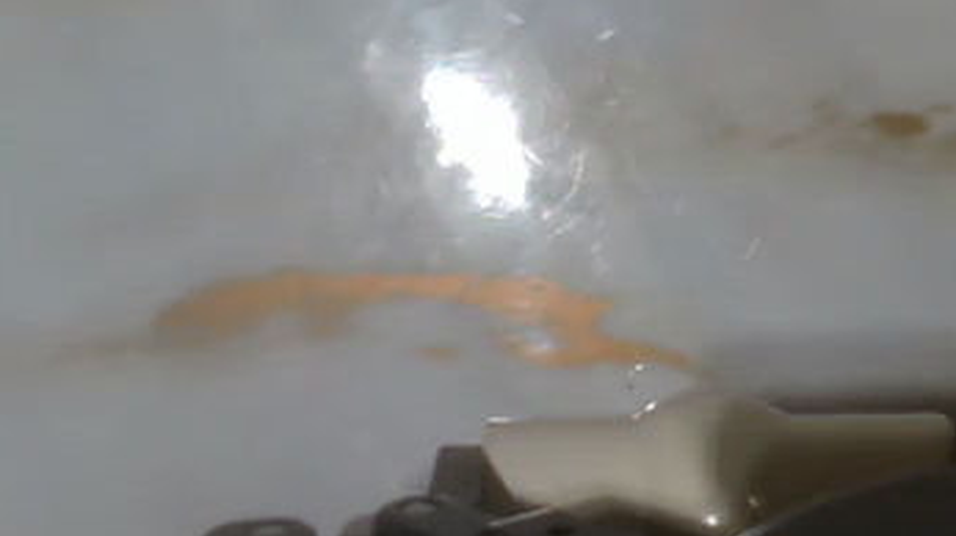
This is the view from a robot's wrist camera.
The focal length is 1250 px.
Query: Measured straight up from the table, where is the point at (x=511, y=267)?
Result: 0 mm
